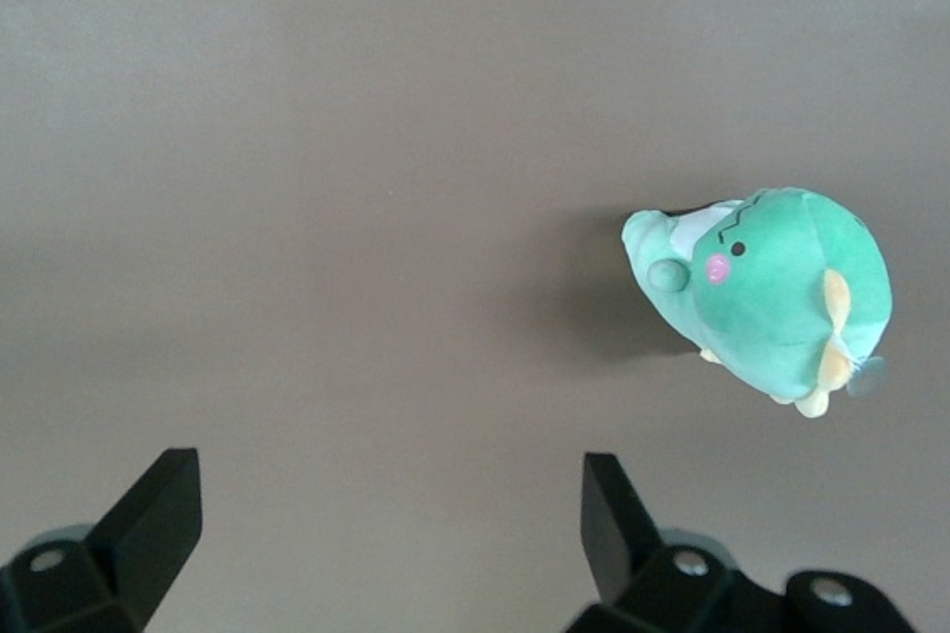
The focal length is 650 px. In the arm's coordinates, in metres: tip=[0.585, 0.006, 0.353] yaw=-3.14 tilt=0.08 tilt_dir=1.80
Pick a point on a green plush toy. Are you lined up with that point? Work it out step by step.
Green plush toy: pixel (770, 280)
Spot straight below the gripper: (414, 221)
Gap right in the picture ~ 0.197 m
Gap up in the picture ~ -0.006 m
Picture right, in the arm's axes = (cos(yaw), sin(yaw)) = (cos(-3.14), sin(-3.14)) = (-1.000, -0.002)
Picture up, in the arm's axes = (-sin(yaw), cos(yaw)) = (0.002, -1.000)
Move = gap right * picture right + gap up * picture up = 0.197 * (-1.000, -0.002) + (-0.006) * (0.002, -1.000) = (-0.197, 0.006) m
Goal = tip + move = (0.585, 0.006) + (-0.197, 0.006) = (0.388, 0.012) m
Distance to move = sqrt((-0.197)**2 + 0.006**2) = 0.197 m
Lined up (within 0.02 m)? 0.197 >= 0.02, so no
